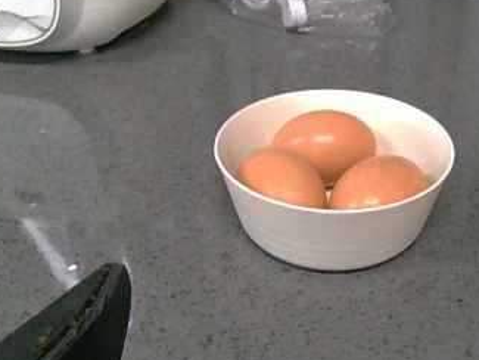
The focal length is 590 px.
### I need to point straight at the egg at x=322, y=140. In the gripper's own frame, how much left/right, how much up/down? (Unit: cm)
The gripper should go 0.3cm left and 7.7cm down.

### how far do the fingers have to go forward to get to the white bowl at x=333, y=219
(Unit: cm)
Looks like 12.2cm.

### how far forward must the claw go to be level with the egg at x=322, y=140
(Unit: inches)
7.5in.

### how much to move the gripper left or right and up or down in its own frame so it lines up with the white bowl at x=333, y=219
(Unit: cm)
Shift 0.1cm right and 7.7cm down.

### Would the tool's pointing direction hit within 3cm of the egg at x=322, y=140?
No.

